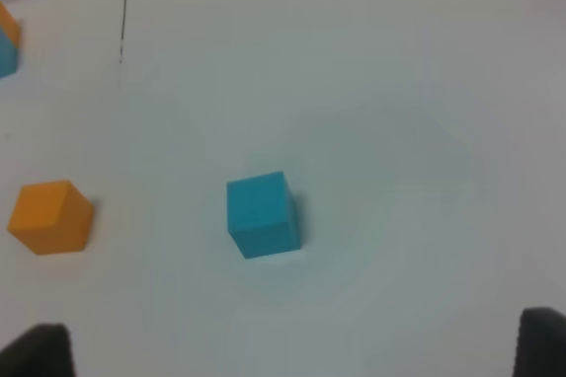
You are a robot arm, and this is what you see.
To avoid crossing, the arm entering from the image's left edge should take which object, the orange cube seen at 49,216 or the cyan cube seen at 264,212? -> The orange cube
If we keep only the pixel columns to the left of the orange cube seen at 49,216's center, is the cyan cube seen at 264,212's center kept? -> No
